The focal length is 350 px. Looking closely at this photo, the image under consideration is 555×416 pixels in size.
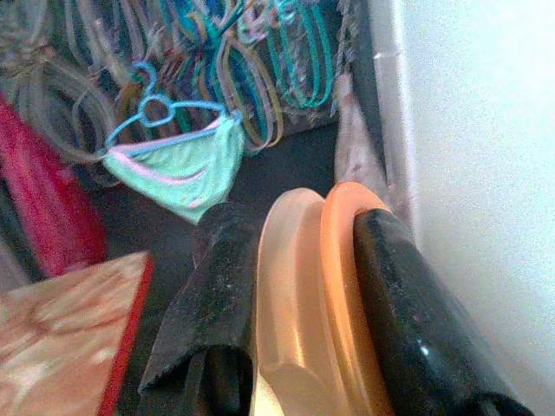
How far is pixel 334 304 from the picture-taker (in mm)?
70

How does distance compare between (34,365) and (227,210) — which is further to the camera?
(34,365)

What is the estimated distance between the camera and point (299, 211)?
0.098 m

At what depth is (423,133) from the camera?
2.241ft

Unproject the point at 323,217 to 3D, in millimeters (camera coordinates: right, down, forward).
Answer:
(11, 3, 91)

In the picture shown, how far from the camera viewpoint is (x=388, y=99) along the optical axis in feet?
2.486

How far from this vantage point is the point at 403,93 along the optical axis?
71.1 centimetres

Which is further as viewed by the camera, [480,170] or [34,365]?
[480,170]

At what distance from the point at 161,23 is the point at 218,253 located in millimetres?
645

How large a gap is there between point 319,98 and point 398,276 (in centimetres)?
68.3

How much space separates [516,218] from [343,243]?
1.758 feet

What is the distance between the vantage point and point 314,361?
6.4 cm

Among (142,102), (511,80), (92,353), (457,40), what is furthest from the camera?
(142,102)

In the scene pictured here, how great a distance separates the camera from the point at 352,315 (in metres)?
0.069

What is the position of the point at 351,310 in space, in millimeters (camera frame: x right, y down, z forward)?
(14, 20, 69)

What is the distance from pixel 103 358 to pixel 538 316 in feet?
1.934

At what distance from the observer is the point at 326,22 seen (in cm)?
66.3

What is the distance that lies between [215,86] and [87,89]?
0.229 meters

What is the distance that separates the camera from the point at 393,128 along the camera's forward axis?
2.553 feet

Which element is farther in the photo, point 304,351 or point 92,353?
point 92,353

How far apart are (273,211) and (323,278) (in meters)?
0.034

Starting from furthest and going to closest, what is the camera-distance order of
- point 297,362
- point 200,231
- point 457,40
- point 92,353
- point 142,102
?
point 142,102 > point 457,40 > point 92,353 > point 200,231 > point 297,362

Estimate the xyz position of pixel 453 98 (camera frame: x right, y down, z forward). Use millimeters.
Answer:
(281, -178, 573)
